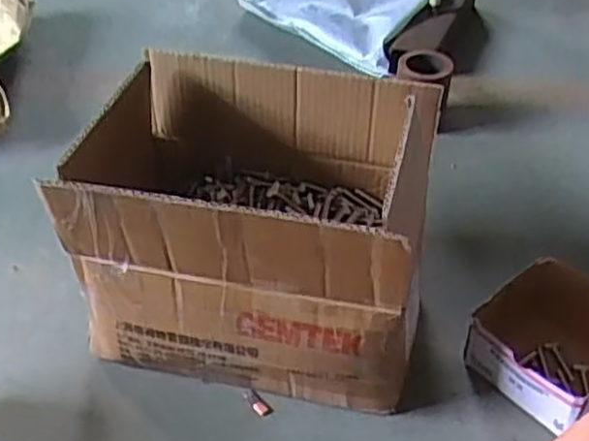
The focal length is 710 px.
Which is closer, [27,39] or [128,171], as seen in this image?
[128,171]

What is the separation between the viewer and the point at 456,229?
96.3cm

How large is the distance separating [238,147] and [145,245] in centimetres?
24.5

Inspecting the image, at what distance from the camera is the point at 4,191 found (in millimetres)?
1040

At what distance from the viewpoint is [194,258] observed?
2.152 ft

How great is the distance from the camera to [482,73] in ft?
4.14

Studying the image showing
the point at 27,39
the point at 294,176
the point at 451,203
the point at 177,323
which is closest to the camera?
the point at 177,323

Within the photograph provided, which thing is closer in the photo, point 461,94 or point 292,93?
point 292,93

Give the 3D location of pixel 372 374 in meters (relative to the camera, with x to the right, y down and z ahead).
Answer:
(0.079, 0.155, 0.711)

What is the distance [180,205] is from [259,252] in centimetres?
8.1

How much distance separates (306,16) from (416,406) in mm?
818

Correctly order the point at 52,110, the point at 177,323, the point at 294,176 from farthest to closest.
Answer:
the point at 52,110 > the point at 294,176 > the point at 177,323

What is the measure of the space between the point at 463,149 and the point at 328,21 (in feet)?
1.42

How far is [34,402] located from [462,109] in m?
0.77

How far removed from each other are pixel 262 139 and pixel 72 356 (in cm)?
33.3

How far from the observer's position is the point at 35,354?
83.0 centimetres

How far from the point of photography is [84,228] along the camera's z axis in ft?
2.17

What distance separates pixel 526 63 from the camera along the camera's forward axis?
1290 millimetres

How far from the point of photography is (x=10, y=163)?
1071mm

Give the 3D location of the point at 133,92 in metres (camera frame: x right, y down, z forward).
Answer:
(-0.172, -0.136, 0.777)

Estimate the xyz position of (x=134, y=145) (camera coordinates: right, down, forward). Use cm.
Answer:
(-18.6, -8.6, 84.3)

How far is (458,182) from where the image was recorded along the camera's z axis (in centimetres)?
103.4

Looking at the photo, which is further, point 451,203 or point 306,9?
point 306,9
